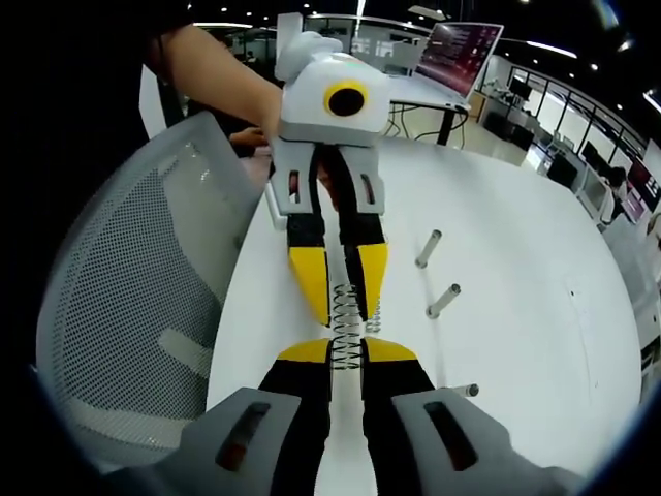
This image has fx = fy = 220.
**Let me know the depth of pixel (x=415, y=334). In inches, please.**
roughly 8.2 in

**How far does pixel (x=470, y=148) lie from the point of view of this shot (inches)?**
roughly 99.5 in

**Is pixel (x=410, y=317) located more distant from the camera compared to pixel (x=308, y=151)? Reply YES or NO.**
YES

**Kindly provide the distance between pixel (x=377, y=247) and pixel (x=410, y=317). In inches, please.**
roughly 4.8 in

**How far does pixel (x=377, y=247) lie from the point of view of this shot (inches)?**
roughly 5.7 in

**Compute the norm of the vector from pixel (x=308, y=151) to pixel (x=285, y=276). In inches, please.**
roughly 6.0 in

**What's the depth to pixel (x=285, y=276) (inches)?**
roughly 9.8 in

**What's the camera's distance to pixel (x=431, y=257) (inches)?**
roughly 10.9 in

